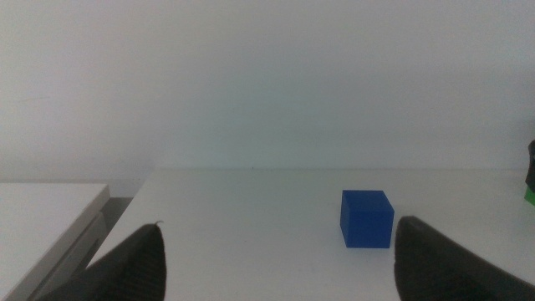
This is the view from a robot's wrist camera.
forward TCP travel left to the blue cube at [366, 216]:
27.8 cm
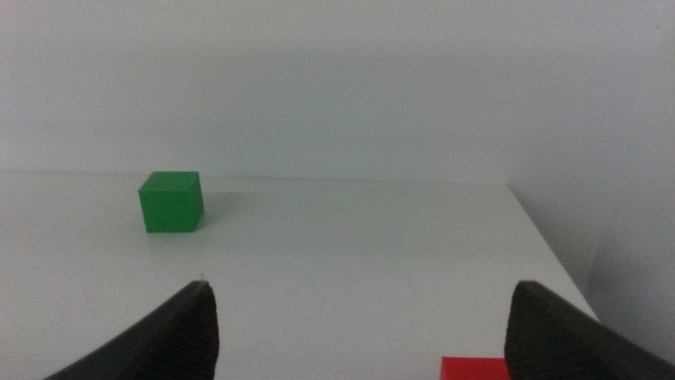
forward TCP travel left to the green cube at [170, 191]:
36.9 cm
